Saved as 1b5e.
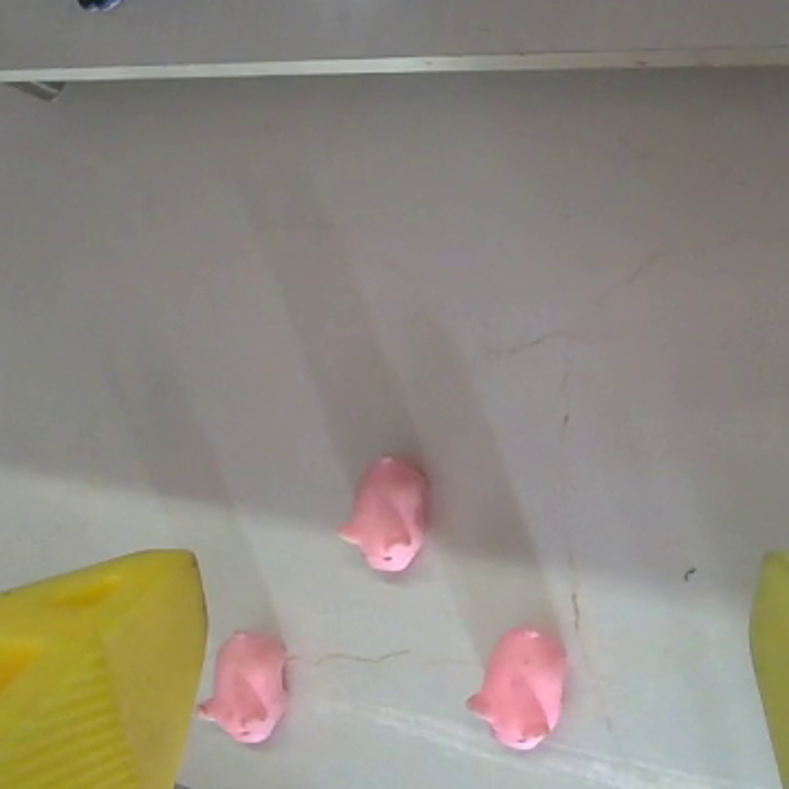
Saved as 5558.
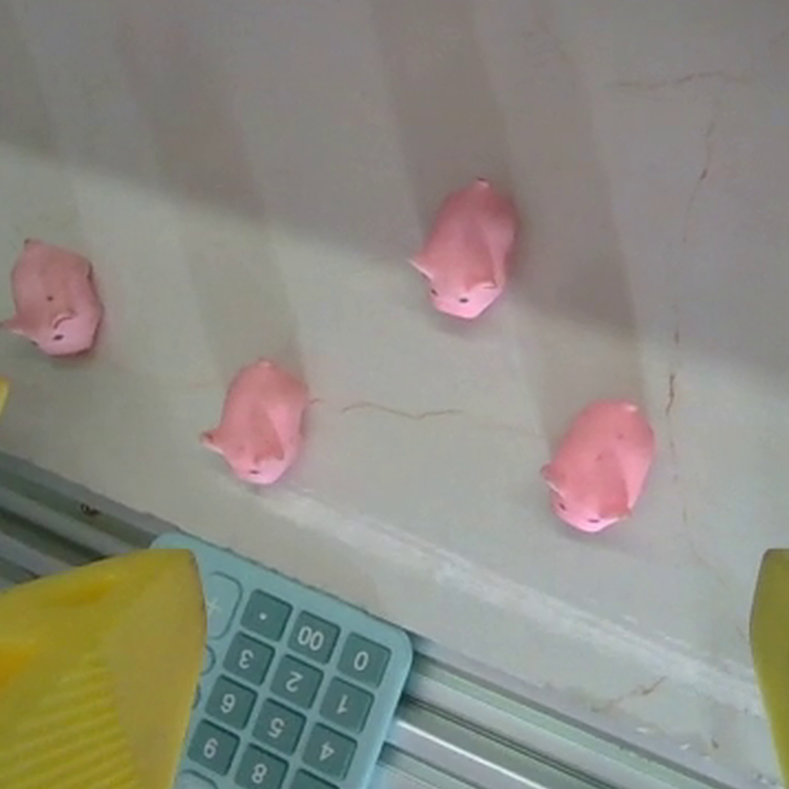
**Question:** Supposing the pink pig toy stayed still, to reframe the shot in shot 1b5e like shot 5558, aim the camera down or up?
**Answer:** down

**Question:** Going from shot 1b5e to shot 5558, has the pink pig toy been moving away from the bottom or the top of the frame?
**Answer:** the bottom

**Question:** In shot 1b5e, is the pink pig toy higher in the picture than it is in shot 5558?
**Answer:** no

